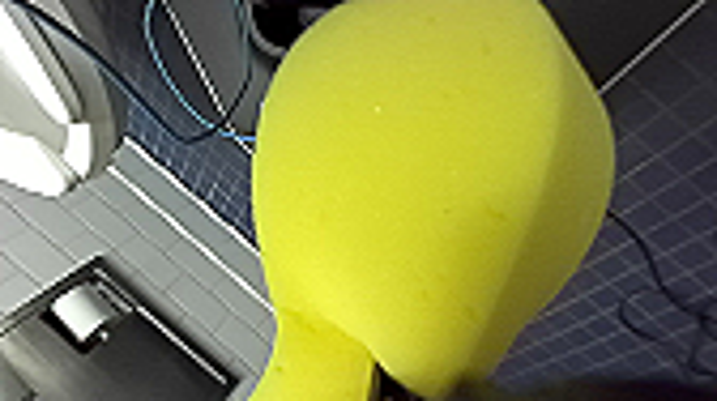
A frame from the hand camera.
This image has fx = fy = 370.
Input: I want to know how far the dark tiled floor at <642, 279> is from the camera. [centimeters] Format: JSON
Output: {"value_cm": 61.3}
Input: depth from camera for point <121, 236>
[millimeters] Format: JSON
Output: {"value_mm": 1164}
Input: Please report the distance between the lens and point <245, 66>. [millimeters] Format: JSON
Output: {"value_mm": 418}
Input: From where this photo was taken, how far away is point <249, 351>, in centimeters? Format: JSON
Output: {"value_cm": 111.0}
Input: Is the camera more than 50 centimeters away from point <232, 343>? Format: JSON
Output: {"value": true}
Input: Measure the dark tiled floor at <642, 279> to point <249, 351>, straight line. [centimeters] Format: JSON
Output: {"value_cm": 97.9}
